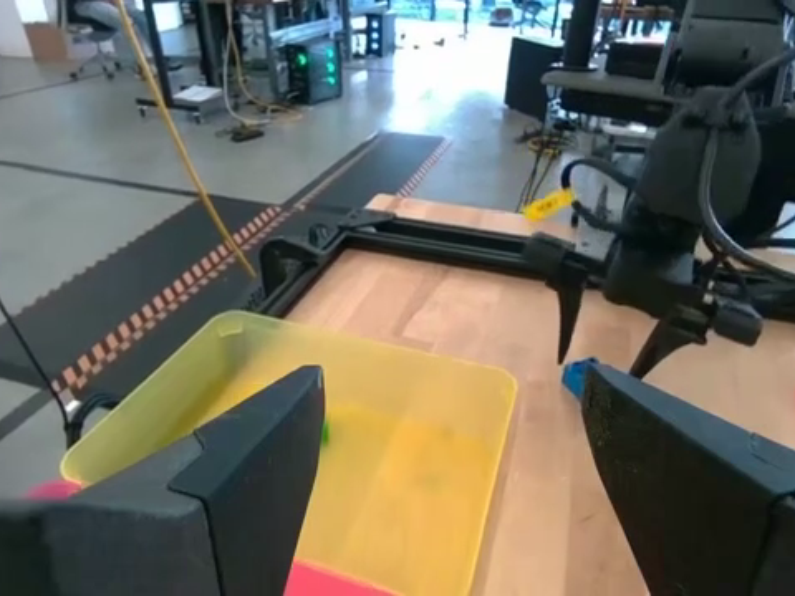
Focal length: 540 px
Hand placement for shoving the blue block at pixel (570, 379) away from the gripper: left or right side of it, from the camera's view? Left
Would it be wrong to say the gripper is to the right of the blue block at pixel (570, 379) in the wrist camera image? Yes
